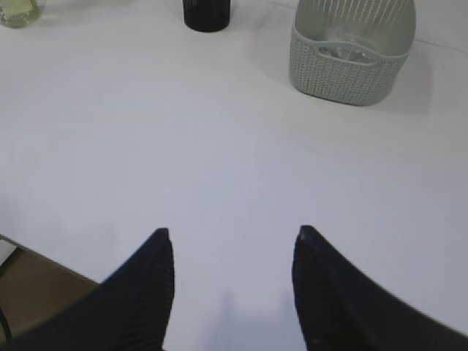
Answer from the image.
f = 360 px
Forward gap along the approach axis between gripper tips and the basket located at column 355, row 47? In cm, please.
33.8 centimetres
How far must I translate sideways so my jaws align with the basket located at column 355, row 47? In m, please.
0.151 metres to the right
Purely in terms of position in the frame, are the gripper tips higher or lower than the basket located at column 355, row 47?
lower
